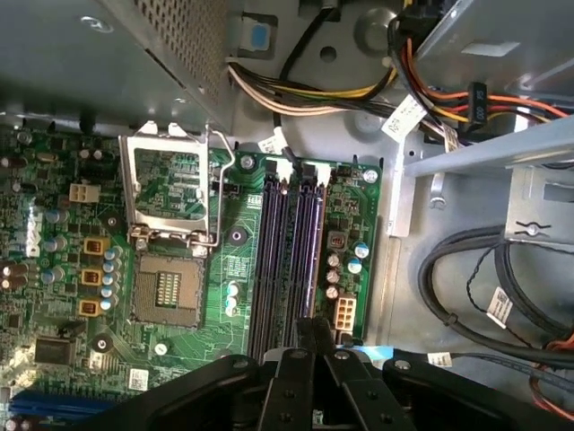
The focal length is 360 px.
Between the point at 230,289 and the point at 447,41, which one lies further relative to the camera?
the point at 230,289

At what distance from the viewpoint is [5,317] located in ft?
0.696

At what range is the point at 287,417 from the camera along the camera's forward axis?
0.077 metres

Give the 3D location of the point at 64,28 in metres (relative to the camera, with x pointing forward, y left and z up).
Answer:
(0.082, 0.052, 0.045)

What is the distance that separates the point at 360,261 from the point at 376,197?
38mm

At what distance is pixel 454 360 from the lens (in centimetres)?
22.1

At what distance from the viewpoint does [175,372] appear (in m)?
0.214

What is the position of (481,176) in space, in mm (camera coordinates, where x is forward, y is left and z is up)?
(211, -116, 26)

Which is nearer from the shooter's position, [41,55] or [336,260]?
[41,55]

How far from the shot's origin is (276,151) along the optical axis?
8.30 inches

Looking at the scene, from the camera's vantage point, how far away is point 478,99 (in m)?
0.179

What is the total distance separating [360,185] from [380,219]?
0.026m

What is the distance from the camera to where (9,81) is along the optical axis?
0.139 m

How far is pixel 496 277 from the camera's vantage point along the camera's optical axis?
221 mm

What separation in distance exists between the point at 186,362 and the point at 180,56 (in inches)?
6.78

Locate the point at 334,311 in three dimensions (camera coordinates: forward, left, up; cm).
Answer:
(20.3, -2.7, -5.2)

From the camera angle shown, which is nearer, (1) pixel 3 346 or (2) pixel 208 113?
(2) pixel 208 113

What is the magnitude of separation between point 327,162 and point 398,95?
58mm

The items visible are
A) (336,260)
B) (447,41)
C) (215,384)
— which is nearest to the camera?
(215,384)

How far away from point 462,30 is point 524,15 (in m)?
0.020

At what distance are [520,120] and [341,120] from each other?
10.1 centimetres

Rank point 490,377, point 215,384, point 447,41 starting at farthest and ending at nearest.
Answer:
point 490,377 > point 447,41 > point 215,384

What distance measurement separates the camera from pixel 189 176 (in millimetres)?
207
